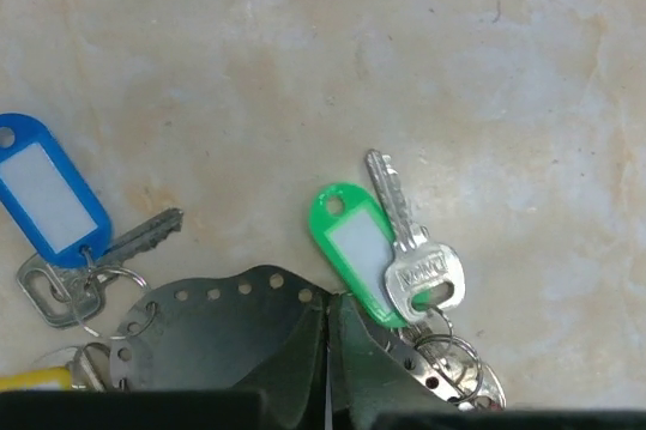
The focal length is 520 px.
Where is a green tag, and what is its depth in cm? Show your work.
Pixel: (350, 225)
Edges: (339, 274), (394, 237)
Span in pixels = √((394 - 339)² + (274 - 237)²) = 66 px
Actual span ≈ 2.0 cm
Depth = focal length · actual span / span in pixels = 520 · 2.0 / 66 = 15.8 cm
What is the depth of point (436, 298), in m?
0.161
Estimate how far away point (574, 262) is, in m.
0.163
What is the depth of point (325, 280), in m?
0.161
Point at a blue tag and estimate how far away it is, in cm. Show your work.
Pixel: (29, 171)
Edges: (10, 212), (74, 166)
Span in pixels = √((74 - 10)² + (212 - 166)²) = 79 px
Actual span ≈ 2.3 cm
Depth = focal length · actual span / span in pixels = 520 · 2.3 / 79 = 15.1 cm
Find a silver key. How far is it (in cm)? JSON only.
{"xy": [423, 267], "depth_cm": 16.0}
